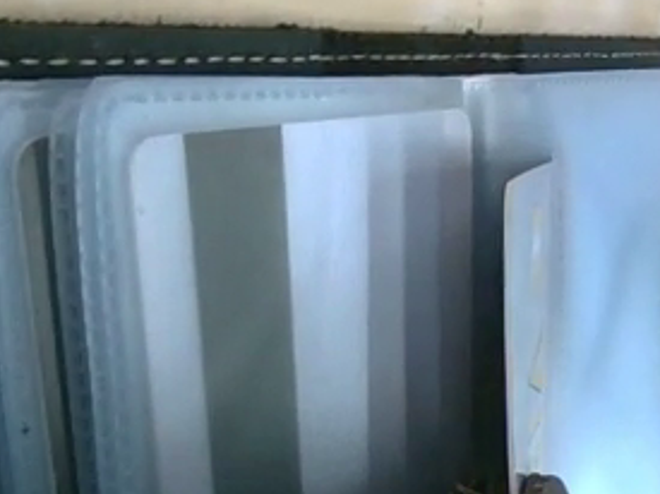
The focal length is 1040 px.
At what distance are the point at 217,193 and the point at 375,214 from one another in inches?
1.05

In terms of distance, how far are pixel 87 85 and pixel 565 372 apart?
9.7 centimetres

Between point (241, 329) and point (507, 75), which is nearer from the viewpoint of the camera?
point (241, 329)

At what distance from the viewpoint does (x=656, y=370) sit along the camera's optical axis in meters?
0.186

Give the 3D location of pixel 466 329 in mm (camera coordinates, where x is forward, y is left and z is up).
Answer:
(144, -19, -12)

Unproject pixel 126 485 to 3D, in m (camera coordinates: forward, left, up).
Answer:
(0.099, 0.019, -0.022)

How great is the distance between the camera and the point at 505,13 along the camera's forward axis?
156mm

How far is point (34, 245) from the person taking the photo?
0.095 meters

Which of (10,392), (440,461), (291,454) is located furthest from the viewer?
(440,461)

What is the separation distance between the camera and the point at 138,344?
0.327 ft

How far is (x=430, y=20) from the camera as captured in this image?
144mm

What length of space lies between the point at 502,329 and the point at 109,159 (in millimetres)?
72

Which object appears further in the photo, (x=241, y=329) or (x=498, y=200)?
(x=498, y=200)

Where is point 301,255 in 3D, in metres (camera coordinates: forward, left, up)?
(0.117, 0.003, -0.001)

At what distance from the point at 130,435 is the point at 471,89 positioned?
70mm

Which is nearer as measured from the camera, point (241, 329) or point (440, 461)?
point (241, 329)

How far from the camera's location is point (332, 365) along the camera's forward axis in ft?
0.400

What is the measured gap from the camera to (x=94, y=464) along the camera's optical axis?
9.8cm

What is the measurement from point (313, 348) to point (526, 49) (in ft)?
0.208

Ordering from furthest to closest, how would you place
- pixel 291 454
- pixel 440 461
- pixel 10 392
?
1. pixel 440 461
2. pixel 291 454
3. pixel 10 392

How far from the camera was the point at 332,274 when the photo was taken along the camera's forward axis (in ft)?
0.399

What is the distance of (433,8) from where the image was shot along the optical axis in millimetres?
144
